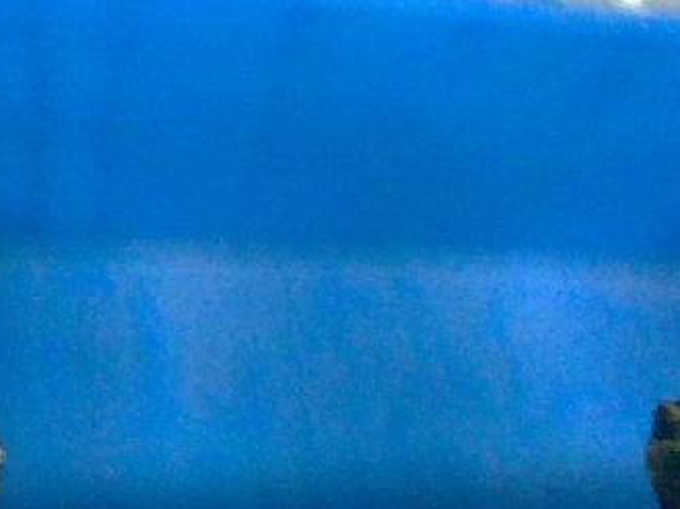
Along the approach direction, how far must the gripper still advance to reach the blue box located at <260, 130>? 24.1 cm.
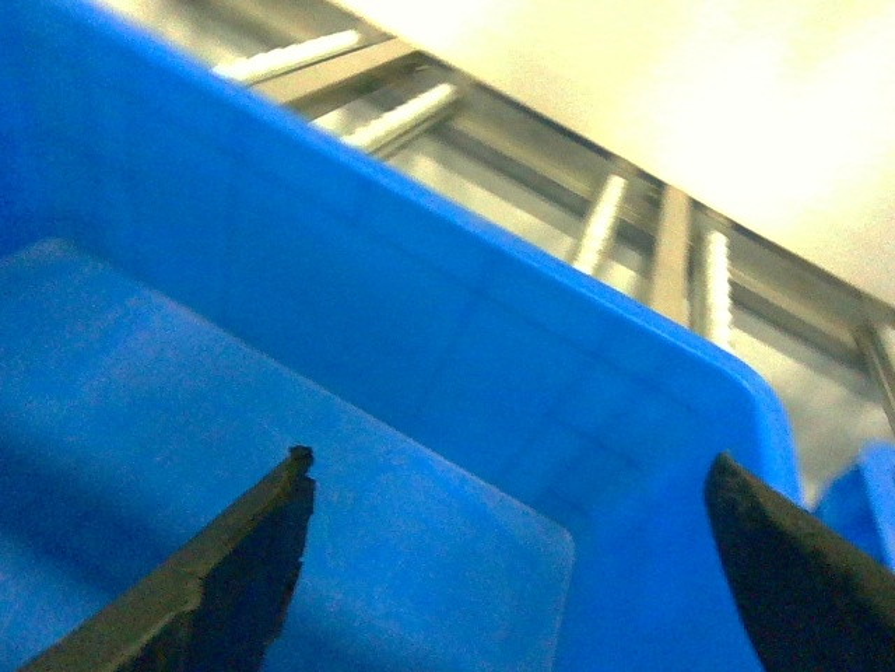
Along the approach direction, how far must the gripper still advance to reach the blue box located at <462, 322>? 17.0 cm.
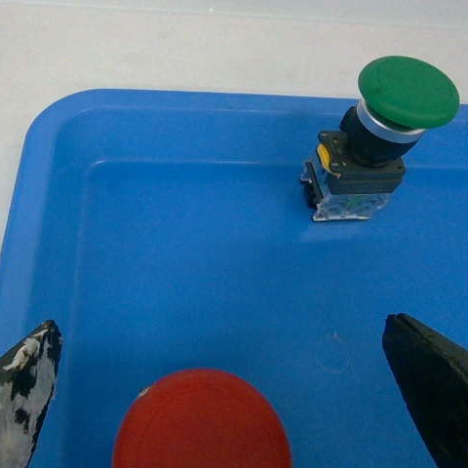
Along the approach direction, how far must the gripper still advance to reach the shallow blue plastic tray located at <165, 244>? 8.4 cm.
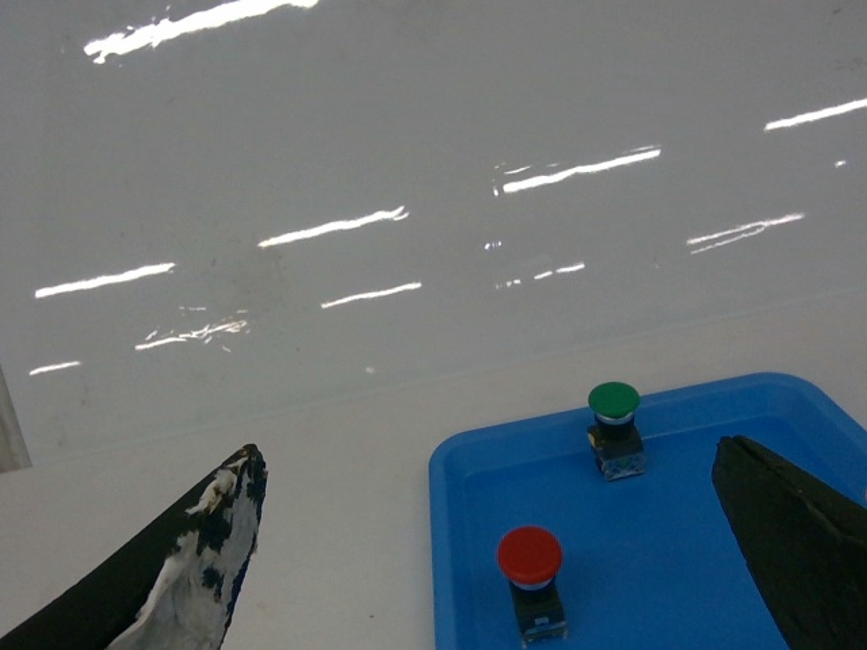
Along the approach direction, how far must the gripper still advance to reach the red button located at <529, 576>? 11.8 cm.
